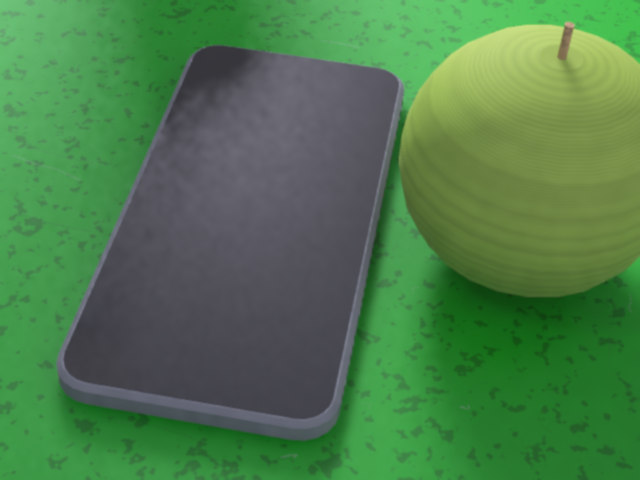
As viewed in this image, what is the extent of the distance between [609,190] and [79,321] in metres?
0.145

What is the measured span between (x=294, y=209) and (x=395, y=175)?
43mm

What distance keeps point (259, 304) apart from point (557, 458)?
9.0 cm

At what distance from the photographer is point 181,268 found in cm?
33.2

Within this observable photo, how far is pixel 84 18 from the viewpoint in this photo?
43.2cm

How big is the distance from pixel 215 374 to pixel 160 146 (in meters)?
0.094

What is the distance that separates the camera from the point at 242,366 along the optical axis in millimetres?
307

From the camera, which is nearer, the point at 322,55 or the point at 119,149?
the point at 119,149

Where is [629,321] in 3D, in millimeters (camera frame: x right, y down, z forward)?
(90, 24, 337)

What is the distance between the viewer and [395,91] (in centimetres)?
39.6

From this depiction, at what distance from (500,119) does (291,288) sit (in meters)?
0.077

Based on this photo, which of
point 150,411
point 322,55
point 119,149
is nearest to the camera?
point 150,411

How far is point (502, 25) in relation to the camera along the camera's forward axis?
442 millimetres

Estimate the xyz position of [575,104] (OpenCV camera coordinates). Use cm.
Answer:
(6.5, -3.4, 29.5)

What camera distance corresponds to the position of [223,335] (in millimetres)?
314

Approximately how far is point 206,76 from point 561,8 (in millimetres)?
148

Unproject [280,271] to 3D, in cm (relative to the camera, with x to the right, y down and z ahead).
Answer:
(-1.1, 0.9, 33.3)

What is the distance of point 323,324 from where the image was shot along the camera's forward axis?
1.047ft

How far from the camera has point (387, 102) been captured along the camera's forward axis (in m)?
0.391

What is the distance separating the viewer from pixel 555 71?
301 millimetres

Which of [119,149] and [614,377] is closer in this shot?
[614,377]

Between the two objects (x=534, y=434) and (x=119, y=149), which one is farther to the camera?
(x=119, y=149)

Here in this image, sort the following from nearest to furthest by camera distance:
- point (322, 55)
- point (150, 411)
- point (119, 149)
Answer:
point (150, 411) < point (119, 149) < point (322, 55)
